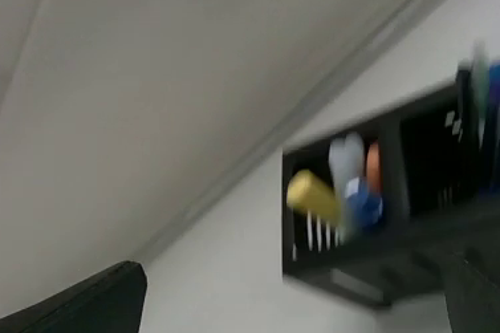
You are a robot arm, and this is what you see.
The gripper needs to line up with the yellow-capped marker seen at column 312, row 194; what side-to-side move does that take, in millimetres? Answer in JSON. Count left as positive. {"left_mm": -7}
how far till the fingertips are even with the yellow-capped marker seen at column 312, row 194
(in millimetres) Answer in JSON. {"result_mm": 164}
